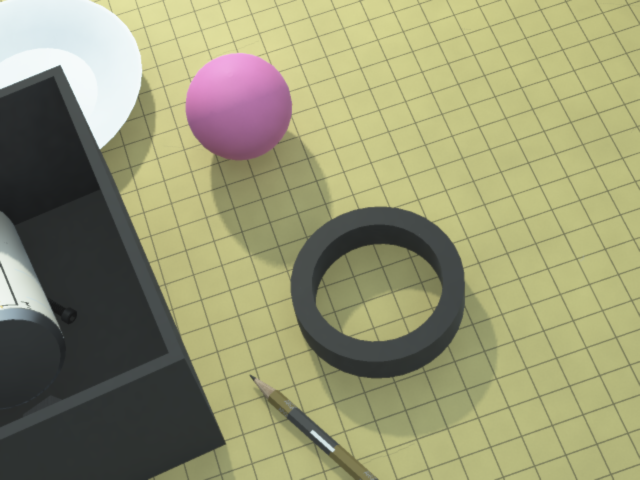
> camera to the ball near [238, 106] distance pls
A: 14.0 cm
B: 42.2 cm
C: 24.3 cm
D: 73.3 cm
D
> Any idea how far the surface at [412, 333] is from the surface at [99, 54]?
A: 30.4 cm
B: 13.9 cm
C: 6.3 cm
A
> Please identify which of the surface at [96, 369] and the surface at [39, 448] is nearest the camera.
A: the surface at [96, 369]
B: the surface at [39, 448]
B
> Can you tell how far the surface at [387, 79] is from the camera?
A: 130.2 cm
B: 80.6 cm
C: 210.5 cm
B
> How far apart are the ball near [238, 106] and the surface at [96, 369] in real space, point to point?
A: 8.8 cm
B: 4.3 cm
C: 17.7 cm
D: 2.1 cm
C
> Where along the depth axis is the surface at [67, 359], counting from the camera?
A: 72.5 cm
B: 149.6 cm
A
